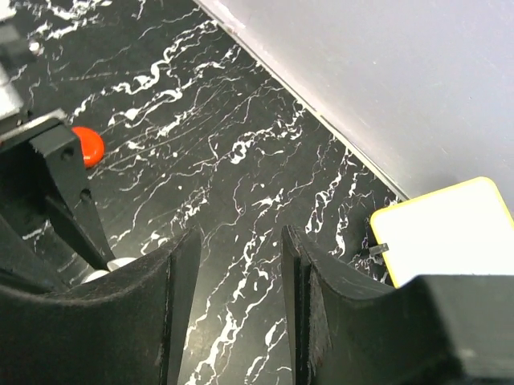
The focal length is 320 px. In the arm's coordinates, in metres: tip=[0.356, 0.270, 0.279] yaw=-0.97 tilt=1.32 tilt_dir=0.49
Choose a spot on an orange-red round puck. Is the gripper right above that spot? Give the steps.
Orange-red round puck: at (91, 142)
Going straight down, the gripper lands at: (157, 294)
Offset right in the picture ≈ -0.099 m
Offset up in the picture ≈ 0.165 m
Picture right, in the arm's axes = (cos(yaw), sin(yaw)) = (cos(-0.97), sin(-0.97)) = (0.565, -0.825)
Picture up, in the arm's axes = (-sin(yaw), cos(yaw)) = (0.825, 0.565)
Move = offset right × picture right + offset up × picture up = -0.099 × (0.565, -0.825) + 0.165 × (0.825, 0.565) = (0.080, 0.175) m
Goal = tip + move = (0.356, 0.270) + (0.080, 0.175) = (0.436, 0.445) m
Distance to move = √(0.080² + 0.175²) = 0.192 m
Lined up (within 0.02 m)? 0.192 ≥ 0.02, so no
